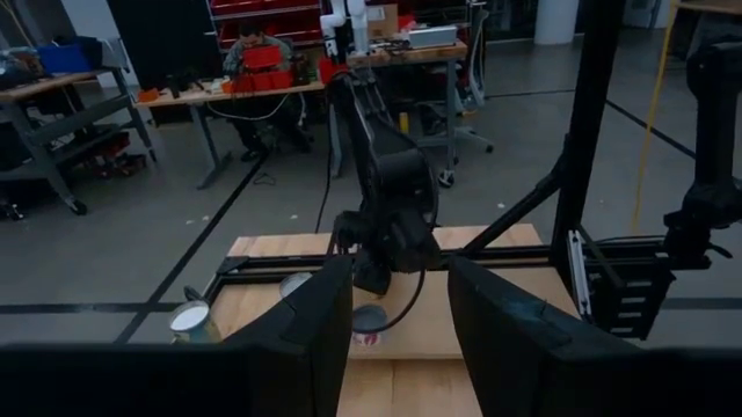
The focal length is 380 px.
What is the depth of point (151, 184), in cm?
351.5
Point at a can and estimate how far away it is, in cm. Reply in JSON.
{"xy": [194, 329], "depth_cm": 61.7}
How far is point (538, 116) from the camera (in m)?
3.901
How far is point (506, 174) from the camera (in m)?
2.924
